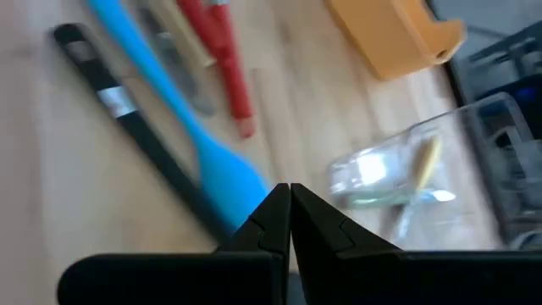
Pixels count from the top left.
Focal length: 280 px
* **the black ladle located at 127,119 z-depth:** 8.4 in
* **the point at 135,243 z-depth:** 8.0 in
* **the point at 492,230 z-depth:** 17.6 in
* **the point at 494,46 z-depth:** 103.4 in
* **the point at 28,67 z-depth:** 7.7 in
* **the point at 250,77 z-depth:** 11.4 in
